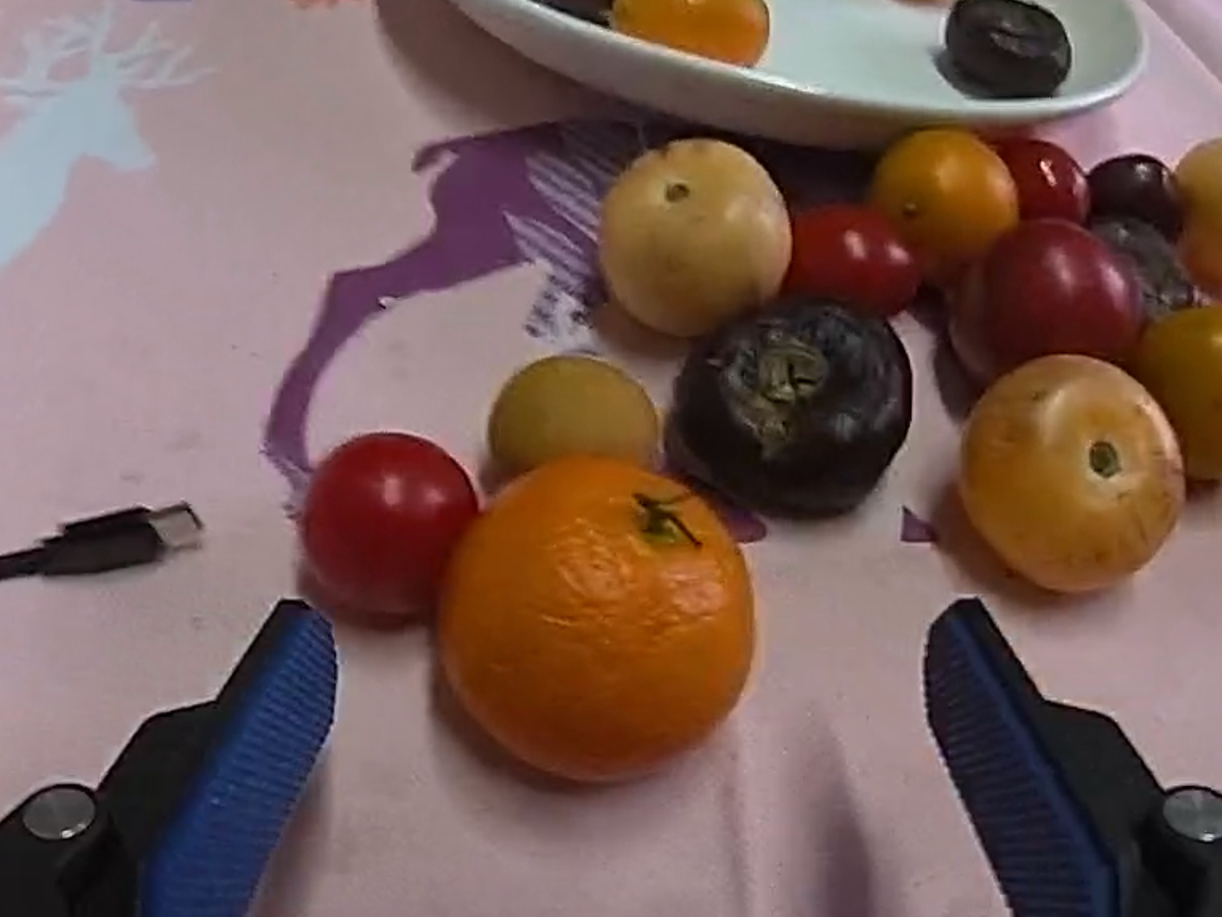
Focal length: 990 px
How far does the small orange at pixel (592,610) lie from the point of view of this shot?
1) 18.9 centimetres
2) 46.8 centimetres
3) 29.8 centimetres
4) 12.0 centimetres
4
Width of the small orange at pixel (592,610) please.
1) 2.0 centimetres
2) 4.3 centimetres
3) 9.1 centimetres
4) 19.3 centimetres
2
From the camera, how far is the pink deer-print cloth?
1) 34.9 centimetres
2) 22.3 centimetres
3) 85.8 centimetres
4) 54.7 centimetres
2
